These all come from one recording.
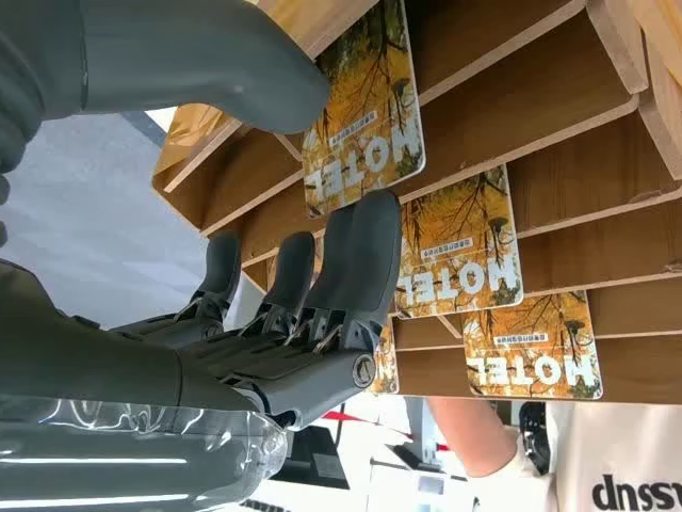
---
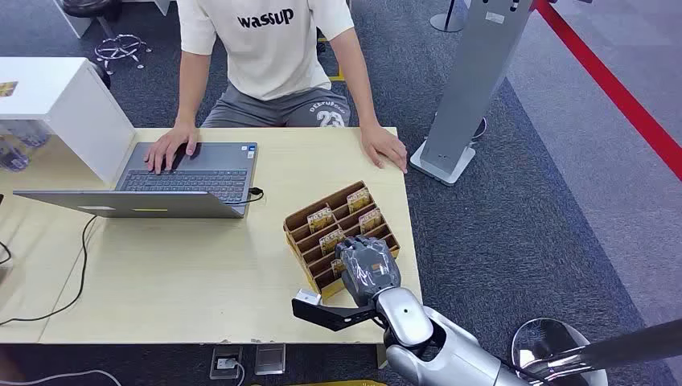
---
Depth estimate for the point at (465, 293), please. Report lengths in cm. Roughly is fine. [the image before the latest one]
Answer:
The point at (465, 293) sits about 19 cm away.
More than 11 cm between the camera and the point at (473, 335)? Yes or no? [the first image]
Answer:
Yes
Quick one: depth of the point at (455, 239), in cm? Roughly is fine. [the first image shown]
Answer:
It's 20 cm away.
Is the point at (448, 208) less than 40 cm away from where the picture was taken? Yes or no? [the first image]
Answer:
Yes
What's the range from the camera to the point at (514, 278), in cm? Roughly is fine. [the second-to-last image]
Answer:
18 cm.
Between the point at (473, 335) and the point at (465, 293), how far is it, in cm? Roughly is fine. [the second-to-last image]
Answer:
Estimated: 5 cm.
